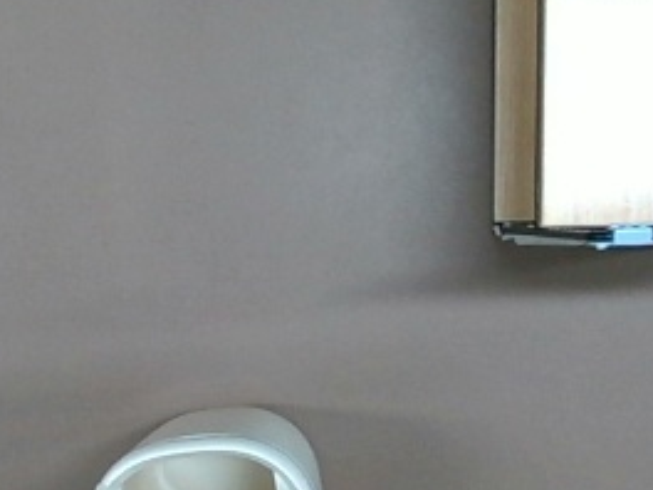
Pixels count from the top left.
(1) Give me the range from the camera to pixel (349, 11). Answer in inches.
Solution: ~25.3 inches
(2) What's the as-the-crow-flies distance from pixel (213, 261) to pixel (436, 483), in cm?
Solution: ~21.6 centimeters
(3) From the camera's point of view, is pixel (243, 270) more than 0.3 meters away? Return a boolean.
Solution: true
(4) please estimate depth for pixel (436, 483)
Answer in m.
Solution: ~0.647 meters
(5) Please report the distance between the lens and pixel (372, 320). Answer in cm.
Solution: ~64.6 centimeters
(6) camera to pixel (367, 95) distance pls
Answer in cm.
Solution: ~64.3 centimeters
